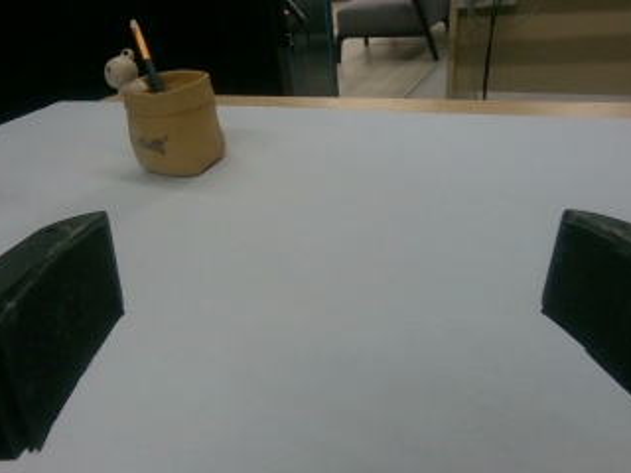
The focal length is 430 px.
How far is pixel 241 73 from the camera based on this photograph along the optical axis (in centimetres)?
154.1

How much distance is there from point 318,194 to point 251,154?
11.4 cm

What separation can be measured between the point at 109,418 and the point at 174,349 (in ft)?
0.137

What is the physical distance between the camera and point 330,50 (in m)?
2.109

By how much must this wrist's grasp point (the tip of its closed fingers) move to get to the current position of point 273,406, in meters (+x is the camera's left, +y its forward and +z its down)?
(0.023, 0.067, 0.065)

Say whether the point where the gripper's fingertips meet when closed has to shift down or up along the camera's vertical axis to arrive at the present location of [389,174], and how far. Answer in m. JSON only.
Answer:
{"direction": "up", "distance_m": 0.056}

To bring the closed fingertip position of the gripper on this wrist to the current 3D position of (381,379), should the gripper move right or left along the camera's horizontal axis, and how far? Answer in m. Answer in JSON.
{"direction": "right", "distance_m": 0.023}

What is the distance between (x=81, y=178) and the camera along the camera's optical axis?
41.2cm

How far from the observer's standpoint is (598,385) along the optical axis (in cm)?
16.9

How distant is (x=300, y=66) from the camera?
1.807 metres

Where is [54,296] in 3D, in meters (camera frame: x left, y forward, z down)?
(0.042, 0.068, 0.010)

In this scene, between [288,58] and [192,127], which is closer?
[192,127]

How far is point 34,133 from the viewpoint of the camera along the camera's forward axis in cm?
55.9

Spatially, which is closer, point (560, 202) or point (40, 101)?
point (560, 202)

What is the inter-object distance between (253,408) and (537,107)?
0.450 metres

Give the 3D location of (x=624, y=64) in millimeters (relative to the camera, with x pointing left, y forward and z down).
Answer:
(-917, 1297, -514)

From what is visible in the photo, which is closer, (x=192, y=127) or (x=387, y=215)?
(x=387, y=215)

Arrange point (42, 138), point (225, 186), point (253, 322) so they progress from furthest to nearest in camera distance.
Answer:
point (42, 138) > point (225, 186) > point (253, 322)

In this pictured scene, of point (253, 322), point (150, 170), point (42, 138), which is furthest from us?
point (42, 138)

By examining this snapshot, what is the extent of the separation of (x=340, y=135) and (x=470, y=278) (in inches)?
9.26

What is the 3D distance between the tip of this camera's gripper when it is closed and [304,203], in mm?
209

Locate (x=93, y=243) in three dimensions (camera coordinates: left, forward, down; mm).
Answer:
(42, 79, 1)

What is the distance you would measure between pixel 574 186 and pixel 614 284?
0.258 meters

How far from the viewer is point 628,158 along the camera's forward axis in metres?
0.311

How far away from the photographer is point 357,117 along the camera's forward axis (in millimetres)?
457

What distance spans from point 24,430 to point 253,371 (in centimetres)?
14.0

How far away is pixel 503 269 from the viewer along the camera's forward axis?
0.232 metres
